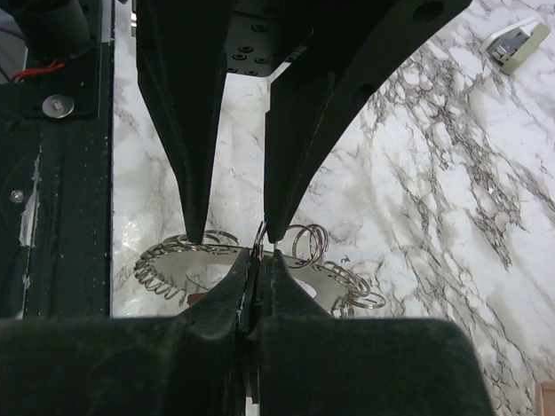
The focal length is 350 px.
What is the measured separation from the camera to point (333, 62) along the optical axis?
0.110 meters

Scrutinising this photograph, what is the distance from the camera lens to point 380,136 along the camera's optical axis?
15.61 inches

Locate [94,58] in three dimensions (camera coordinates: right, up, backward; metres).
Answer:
(-0.201, 0.165, -0.382)

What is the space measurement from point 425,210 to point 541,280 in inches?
5.26

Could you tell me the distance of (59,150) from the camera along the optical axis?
338mm

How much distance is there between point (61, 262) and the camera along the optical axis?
29.5 centimetres

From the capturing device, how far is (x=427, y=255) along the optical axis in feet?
1.119

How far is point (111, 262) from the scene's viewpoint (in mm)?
301

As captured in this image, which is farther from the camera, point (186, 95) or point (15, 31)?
point (15, 31)

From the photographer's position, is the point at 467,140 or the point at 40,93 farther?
the point at 467,140

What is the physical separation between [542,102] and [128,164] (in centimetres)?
52.1

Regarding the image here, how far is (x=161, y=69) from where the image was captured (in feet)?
0.320

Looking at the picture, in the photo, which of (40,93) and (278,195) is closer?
(278,195)

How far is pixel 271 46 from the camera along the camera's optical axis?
13.7 centimetres

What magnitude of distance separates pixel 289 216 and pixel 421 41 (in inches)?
3.26

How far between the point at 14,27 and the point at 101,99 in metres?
0.143

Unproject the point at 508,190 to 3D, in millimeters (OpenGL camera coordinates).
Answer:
(262, 20, -388)
